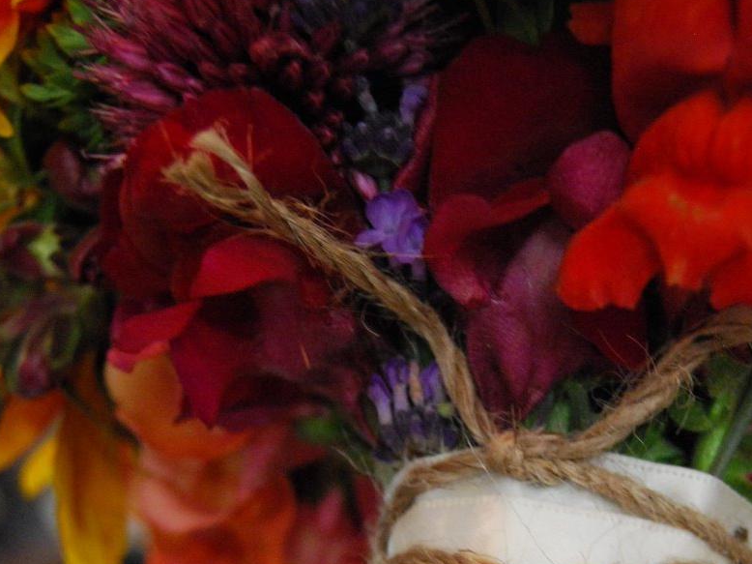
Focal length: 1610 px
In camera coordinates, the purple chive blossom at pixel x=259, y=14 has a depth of 8 in.
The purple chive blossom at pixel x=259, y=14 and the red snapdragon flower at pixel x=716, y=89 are 2 in apart.
